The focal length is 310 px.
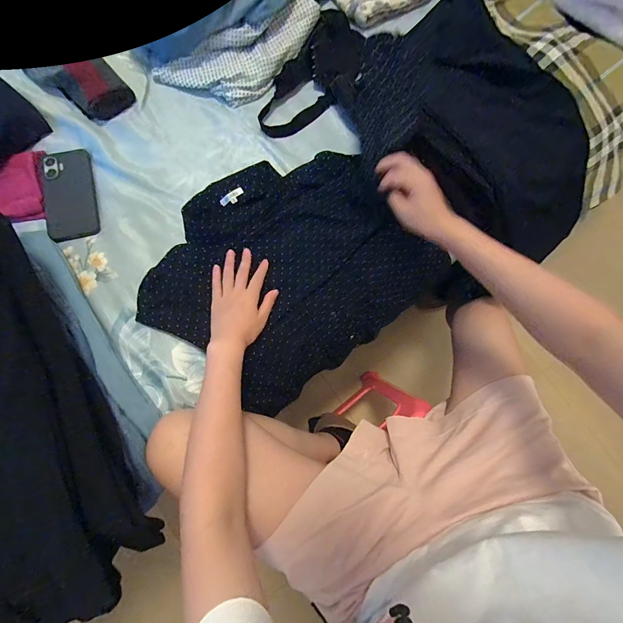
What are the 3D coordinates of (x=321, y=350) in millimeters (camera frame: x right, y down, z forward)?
(17, 67, 516)

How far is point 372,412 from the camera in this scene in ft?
3.068

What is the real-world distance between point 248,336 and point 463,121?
0.459m

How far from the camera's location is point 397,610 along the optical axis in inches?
9.28

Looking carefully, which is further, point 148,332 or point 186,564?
point 148,332

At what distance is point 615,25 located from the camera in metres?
0.567

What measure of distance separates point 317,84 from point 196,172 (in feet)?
0.920

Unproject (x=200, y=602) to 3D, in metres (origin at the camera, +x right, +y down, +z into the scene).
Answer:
(-0.092, 0.241, 0.247)

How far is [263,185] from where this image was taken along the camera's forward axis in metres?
0.529

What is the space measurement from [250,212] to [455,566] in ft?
1.696

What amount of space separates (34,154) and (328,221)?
516 millimetres

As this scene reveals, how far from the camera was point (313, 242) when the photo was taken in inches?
20.06

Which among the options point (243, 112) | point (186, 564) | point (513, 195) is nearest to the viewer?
point (186, 564)

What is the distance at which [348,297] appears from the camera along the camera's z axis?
509mm

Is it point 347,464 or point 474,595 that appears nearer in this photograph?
point 474,595

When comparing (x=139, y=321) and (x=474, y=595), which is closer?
(x=474, y=595)

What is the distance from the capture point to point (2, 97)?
522 millimetres

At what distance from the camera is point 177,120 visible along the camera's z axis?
569 millimetres

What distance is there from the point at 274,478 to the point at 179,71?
0.706 m

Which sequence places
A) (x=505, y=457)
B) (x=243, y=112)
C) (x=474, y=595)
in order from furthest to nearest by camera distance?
(x=243, y=112) → (x=505, y=457) → (x=474, y=595)

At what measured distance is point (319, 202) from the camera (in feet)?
1.710

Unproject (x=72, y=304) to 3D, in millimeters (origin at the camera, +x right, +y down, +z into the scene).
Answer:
(-344, -8, 445)

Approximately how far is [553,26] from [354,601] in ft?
3.122
